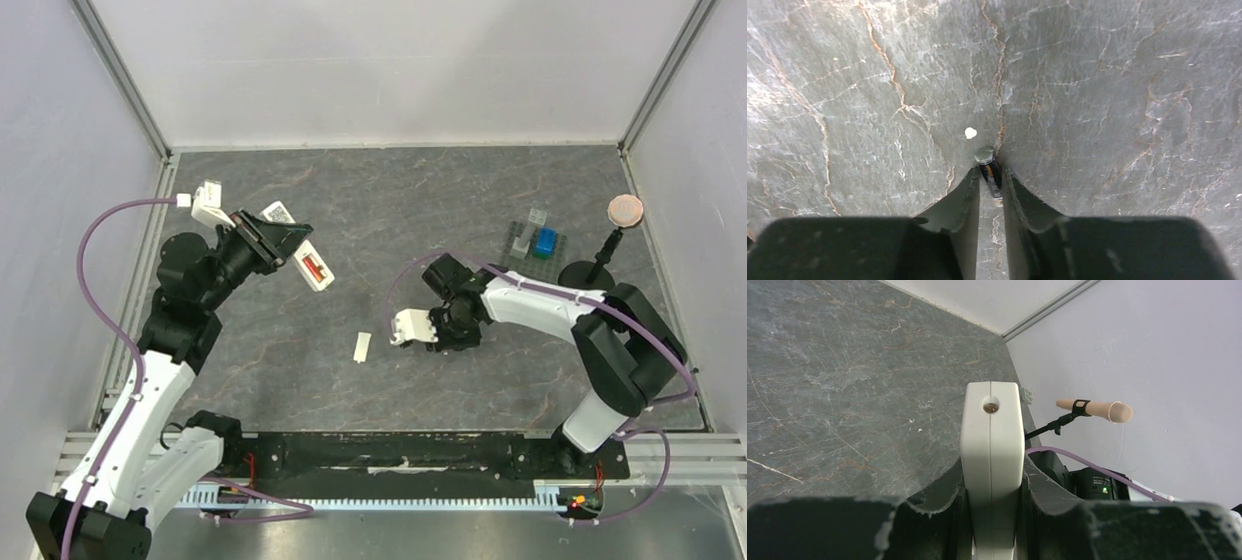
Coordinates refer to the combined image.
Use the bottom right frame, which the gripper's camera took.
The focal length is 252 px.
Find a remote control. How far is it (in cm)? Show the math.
Position in the image: (992, 434)
Endpoints: (963, 470), (1022, 470)
Size in pixels = 1022 − 963 = 59 px
True size ≈ 2.0 cm
Distance from the camera = focal length × true size / size in pixels = 252 × 2.0 / 59 = 8.5 cm
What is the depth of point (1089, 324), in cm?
83.6
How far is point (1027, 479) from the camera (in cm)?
9.4
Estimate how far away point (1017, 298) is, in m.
0.815
